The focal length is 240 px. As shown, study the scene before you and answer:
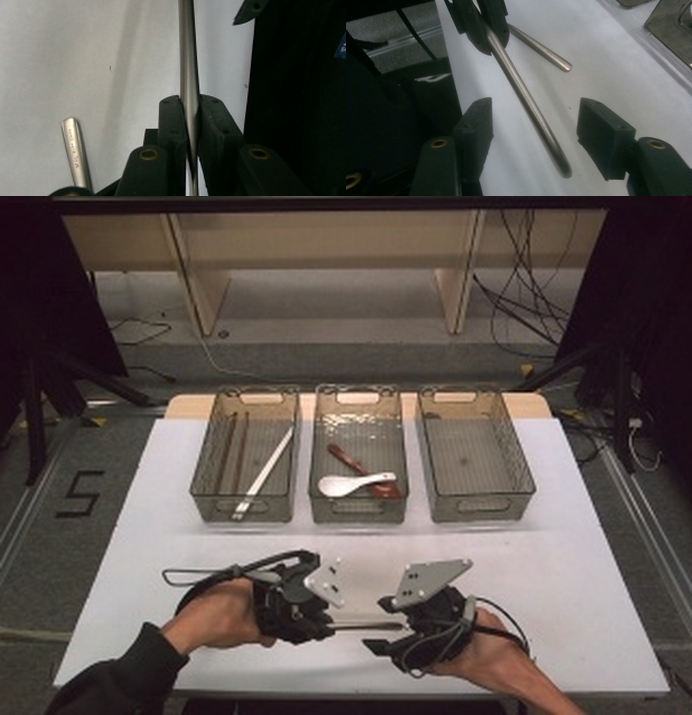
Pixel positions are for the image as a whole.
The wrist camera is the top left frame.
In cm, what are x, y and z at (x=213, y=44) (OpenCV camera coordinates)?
(3.3, -4.4, 19.9)

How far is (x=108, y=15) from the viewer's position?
0.655 ft

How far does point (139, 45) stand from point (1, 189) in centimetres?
15.3

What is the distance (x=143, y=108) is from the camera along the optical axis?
7.51 inches

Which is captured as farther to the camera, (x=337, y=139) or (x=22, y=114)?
(x=337, y=139)

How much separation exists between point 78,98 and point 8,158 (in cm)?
7.0

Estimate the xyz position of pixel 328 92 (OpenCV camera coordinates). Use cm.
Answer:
(14.1, -0.5, 22.2)

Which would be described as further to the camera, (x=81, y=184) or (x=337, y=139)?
(x=337, y=139)

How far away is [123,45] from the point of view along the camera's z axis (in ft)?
0.645

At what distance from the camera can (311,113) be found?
22.9 centimetres

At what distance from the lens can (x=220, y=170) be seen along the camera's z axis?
0.237 feet

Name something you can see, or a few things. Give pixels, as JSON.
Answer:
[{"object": "metal chopstick", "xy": [186, 36]}]

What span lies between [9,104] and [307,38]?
0.275 metres

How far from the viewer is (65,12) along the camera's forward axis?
0.652ft

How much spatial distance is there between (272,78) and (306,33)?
5.7cm

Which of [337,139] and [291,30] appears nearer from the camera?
[337,139]

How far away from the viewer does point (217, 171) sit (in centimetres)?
7.3

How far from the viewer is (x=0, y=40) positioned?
0.637ft
